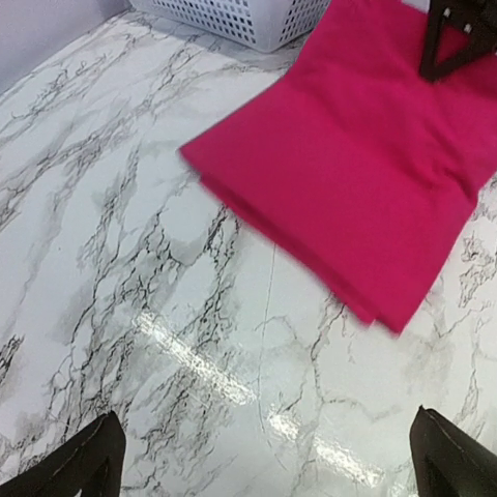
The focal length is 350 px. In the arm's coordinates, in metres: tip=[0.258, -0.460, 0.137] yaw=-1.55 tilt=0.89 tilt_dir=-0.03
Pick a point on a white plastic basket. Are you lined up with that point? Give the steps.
White plastic basket: at (263, 25)
Where the gripper would land if lowered vertically: (258, 426)
Offset right in the picture ≈ 0.007 m
Offset up in the picture ≈ 0.369 m
Picture right, in the arm's axes = (cos(yaw), sin(yaw)) = (cos(-1.55), sin(-1.55)) = (0.021, -1.000)
Picture up, in the arm's axes = (-sin(yaw), cos(yaw)) = (1.000, 0.021)
Move = offset right × picture right + offset up × picture up = 0.007 × (0.021, -1.000) + 0.369 × (1.000, 0.021) = (0.369, 0.001) m
New position = tip + move = (0.258, -0.460) + (0.369, 0.001) = (0.627, -0.459) m
Distance to move = √(0.369² + 0.001²) = 0.369 m
Lined up (within 0.02 m)? 0.369 ≥ 0.02, so no
